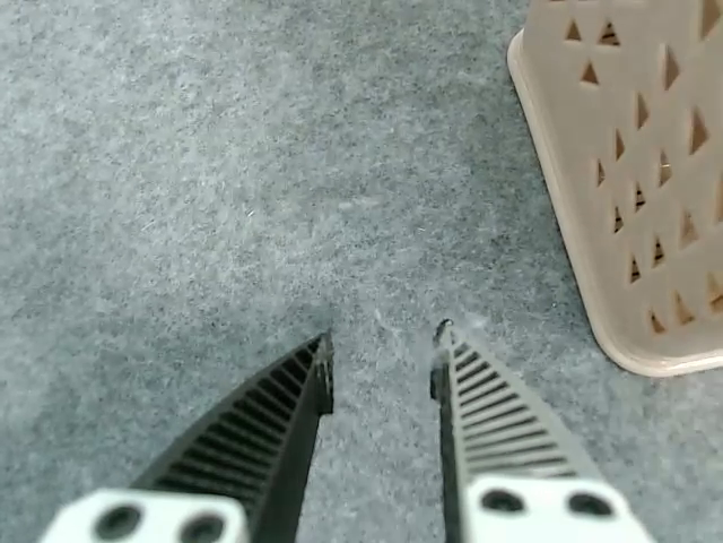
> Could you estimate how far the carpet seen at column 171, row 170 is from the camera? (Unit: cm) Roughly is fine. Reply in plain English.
The distance between the lens and the carpet seen at column 171, row 170 is 21 cm.
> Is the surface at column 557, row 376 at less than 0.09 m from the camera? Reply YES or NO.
NO.
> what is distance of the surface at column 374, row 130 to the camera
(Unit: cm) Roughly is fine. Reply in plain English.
The camera sees the surface at column 374, row 130 at a depth of 20 cm.
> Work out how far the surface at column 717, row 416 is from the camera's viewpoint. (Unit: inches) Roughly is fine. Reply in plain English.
The estimated depth of the surface at column 717, row 416 from the camera is 6 in.
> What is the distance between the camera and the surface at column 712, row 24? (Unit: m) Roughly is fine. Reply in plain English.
The surface at column 712, row 24 has a depth from the camera of 0.09 m.
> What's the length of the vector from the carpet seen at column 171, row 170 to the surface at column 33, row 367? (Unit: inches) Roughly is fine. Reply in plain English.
The actual distance between the carpet seen at column 171, row 170 and the surface at column 33, row 367 is close to 3 in.
